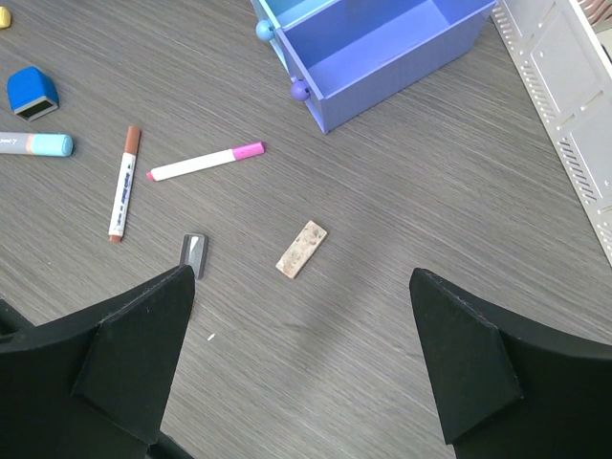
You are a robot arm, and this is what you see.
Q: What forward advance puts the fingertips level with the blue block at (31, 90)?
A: Around 0.29 metres forward.
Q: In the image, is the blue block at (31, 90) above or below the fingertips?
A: The blue block at (31, 90) appears above the fingertips in the image.
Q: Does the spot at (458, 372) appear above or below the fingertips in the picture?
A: The spot at (458, 372) appears below the fingertips in the picture.
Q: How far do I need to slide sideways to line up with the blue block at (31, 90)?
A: Roughly 0.30 metres left for the blue block at (31, 90).
